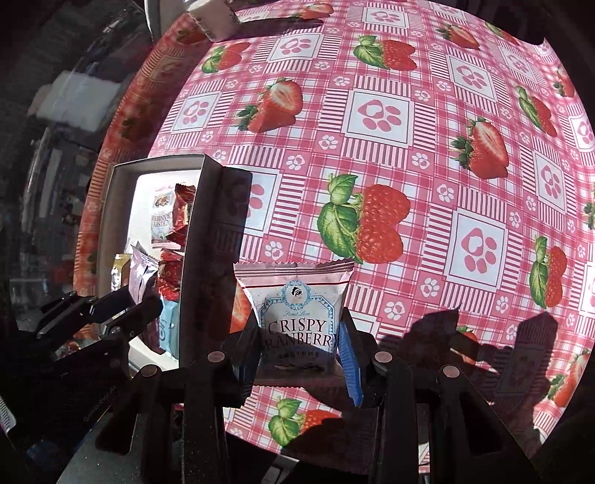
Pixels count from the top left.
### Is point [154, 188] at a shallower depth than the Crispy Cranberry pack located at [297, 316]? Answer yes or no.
No.

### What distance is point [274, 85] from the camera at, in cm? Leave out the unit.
22.2

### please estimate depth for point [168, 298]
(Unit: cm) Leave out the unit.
22.0

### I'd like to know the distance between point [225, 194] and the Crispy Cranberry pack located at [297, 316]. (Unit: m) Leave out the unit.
0.171

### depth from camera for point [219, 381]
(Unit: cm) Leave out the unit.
6.8

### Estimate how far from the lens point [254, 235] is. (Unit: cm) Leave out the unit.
22.0

